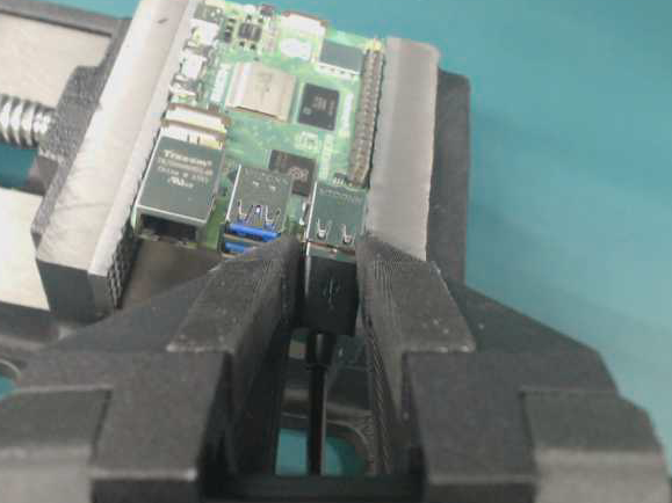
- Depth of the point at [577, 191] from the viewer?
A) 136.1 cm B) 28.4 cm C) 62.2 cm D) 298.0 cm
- B) 28.4 cm
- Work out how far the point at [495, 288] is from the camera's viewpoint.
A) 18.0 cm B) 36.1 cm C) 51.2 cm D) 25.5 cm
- D) 25.5 cm
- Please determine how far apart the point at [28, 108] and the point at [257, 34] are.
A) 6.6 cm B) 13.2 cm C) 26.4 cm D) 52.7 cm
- A) 6.6 cm
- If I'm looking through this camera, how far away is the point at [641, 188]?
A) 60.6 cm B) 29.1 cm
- B) 29.1 cm
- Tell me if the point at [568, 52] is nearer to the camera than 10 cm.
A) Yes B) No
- B) No
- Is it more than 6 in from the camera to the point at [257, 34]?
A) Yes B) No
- A) Yes
